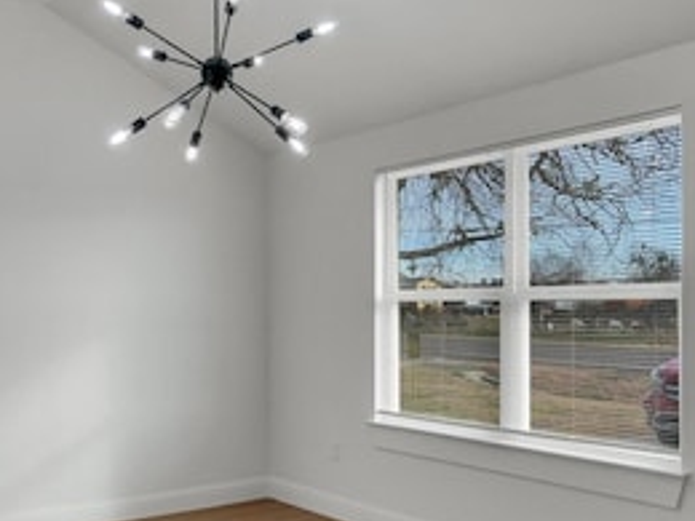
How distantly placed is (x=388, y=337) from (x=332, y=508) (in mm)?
1195

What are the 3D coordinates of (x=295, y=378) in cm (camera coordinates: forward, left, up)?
(559, 38, -83)

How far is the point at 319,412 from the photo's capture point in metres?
5.39

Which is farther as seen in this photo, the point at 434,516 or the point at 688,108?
the point at 434,516

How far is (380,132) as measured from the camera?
16.6 feet

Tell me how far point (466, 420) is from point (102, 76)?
3067mm

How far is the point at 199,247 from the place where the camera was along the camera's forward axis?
5.50 m

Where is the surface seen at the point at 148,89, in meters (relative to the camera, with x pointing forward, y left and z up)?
(5.28, 1.31, 1.09)

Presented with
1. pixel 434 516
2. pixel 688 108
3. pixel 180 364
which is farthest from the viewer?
pixel 180 364

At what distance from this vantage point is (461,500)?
4.41 m

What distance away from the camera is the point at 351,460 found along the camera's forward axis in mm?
5129

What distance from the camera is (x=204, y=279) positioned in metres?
5.52

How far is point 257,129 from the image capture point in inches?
219

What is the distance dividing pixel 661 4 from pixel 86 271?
11.2ft

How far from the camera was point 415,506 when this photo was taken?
4.67 m

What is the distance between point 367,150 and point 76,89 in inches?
72.4

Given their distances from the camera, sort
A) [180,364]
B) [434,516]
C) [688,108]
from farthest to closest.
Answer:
[180,364], [434,516], [688,108]

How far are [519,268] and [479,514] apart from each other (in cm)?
132

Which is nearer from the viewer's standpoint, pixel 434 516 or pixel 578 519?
pixel 578 519

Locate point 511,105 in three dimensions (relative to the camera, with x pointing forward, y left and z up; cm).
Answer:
(432, -82, 77)

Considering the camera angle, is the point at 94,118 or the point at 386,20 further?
the point at 94,118

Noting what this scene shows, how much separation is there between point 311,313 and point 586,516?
2311 millimetres

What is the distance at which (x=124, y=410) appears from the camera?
16.7ft
